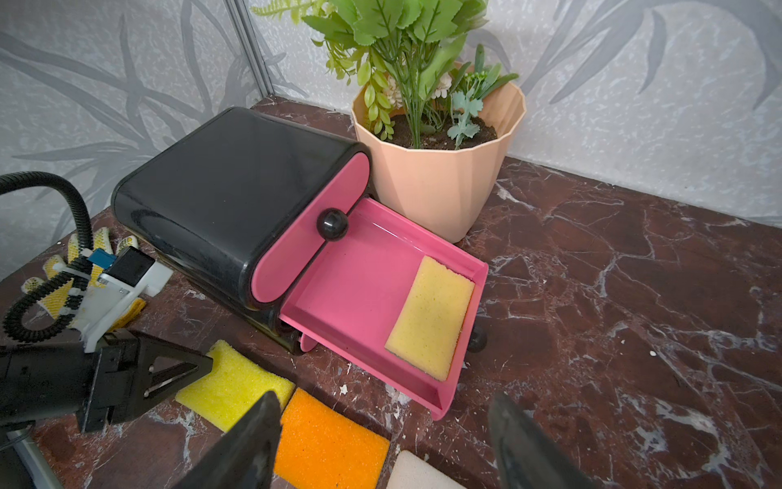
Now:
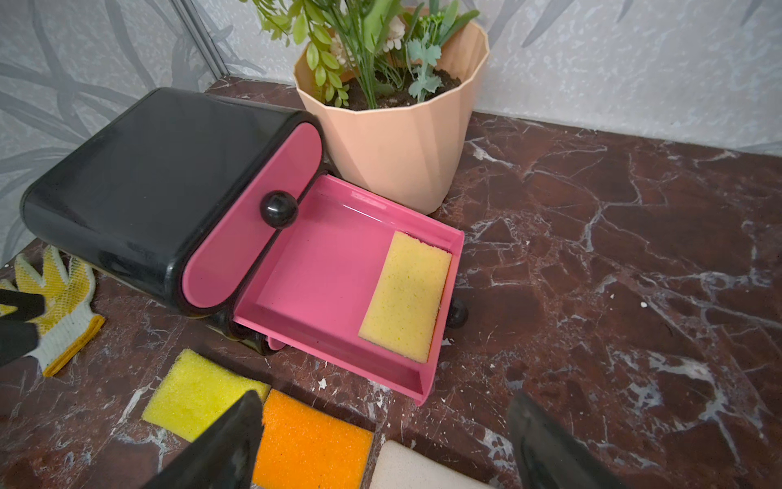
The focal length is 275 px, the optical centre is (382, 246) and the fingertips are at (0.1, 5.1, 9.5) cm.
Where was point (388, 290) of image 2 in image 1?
[415, 309]
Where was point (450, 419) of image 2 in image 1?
[463, 439]
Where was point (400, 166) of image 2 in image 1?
[436, 198]
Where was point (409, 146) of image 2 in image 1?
[448, 183]
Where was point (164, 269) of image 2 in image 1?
[241, 265]
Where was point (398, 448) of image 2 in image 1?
[413, 459]
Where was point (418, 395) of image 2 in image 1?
[438, 409]
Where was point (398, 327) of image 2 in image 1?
[422, 344]
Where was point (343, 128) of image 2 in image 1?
[392, 161]
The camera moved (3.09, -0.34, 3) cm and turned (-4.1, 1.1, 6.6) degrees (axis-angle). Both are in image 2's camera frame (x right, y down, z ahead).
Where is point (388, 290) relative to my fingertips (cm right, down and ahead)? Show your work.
Match in image 1: (415, 309)
Lens distortion: small
With the camera's turn undone = (415, 309) rotated by (4.1, -1.1, -6.6) degrees = (415, 285)
Disparity in x = 415 - 388 = 27 px
Pixels from centre = 415 - 382 = 33 px
Depth = (focal length * move right - pixels from centre * move ahead) / disparity = (275 * 3.09 - 33 * 3) / 27 = (849.75 - 99) / 27 = 750.75 / 27 = 27.8 cm
Right of the camera ~ 0.6 cm
Down from the camera ~ 4.1 cm
Offset = (right, down, depth) - fingertips = (0.6, 4.1, 27.8) - (0.1, 5.1, 9.5) = (0.5, -1.0, 18.3) cm
Between the fingers? no
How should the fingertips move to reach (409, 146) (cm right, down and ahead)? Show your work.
Match in image 1: (448, 183)
Lens distortion: small
With the camera's turn undone = (448, 183) rotated by (4.1, -1.1, -6.6) degrees = (435, 155)
Disparity in x = 435 - 409 = 26 px
Pixels from centre = 435 - 382 = 53 px
Depth = (focal length * move right - pixels from centre * move ahead) / disparity = (275 * 3.09 - 53 * 3) / 26 = (849.75 - 159) / 26 = 690.75 / 26 = 26.6 cm
Right of the camera ~ 2.6 cm
Down from the camera ~ -9.0 cm
Offset = (right, down, depth) - fingertips = (2.6, -9.0, 26.6) - (0.1, 5.1, 9.5) = (2.5, -14.1, 17.1) cm
Between the fingers? no
